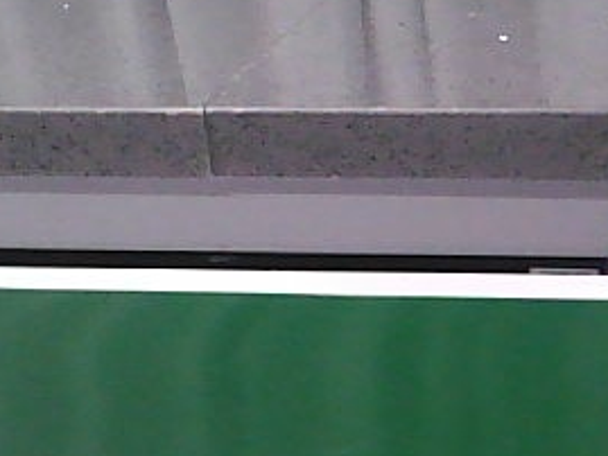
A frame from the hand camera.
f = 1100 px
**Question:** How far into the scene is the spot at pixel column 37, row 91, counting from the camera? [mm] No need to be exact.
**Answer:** 648

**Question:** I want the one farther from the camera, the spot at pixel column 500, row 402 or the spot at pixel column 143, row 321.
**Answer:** spot at pixel column 143, row 321

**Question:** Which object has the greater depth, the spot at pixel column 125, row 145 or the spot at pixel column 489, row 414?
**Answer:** spot at pixel column 125, row 145

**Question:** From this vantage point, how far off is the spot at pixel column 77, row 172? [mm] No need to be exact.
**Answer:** 625

